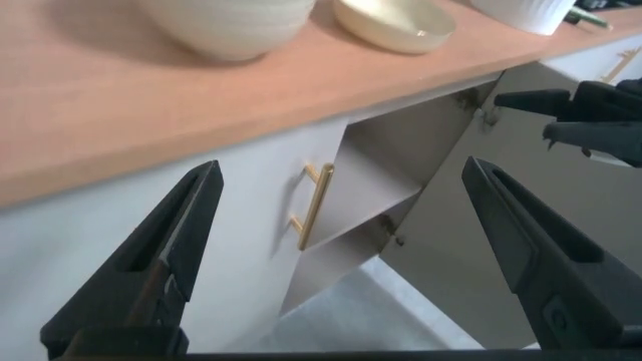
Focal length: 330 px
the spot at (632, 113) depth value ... 29.2 cm
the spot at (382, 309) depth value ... 107.2 cm
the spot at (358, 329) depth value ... 101.2 cm
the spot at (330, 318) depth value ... 100.6 cm
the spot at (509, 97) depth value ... 35.4 cm
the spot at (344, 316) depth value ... 102.3 cm
